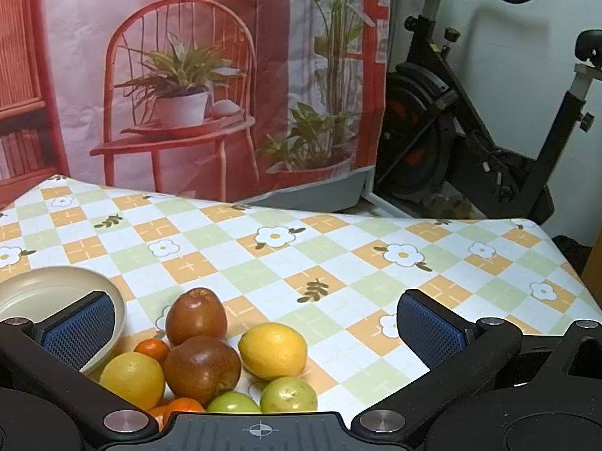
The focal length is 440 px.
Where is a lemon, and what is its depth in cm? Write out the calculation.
Pixel: (273, 351)
Opposite edges: (240, 355), (306, 346)
Span in the image = sqrt((306 - 240)^2 + (355 - 346)^2) = 67 px
Physical span ≈ 5.9 cm
Depth = focal length * physical span / span in the image = 440 * 5.9 / 67 = 38.7 cm
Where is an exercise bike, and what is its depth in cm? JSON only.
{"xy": [436, 140], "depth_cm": 138.6}
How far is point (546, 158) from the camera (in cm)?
102.9
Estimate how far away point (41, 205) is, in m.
0.693
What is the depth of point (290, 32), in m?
1.163
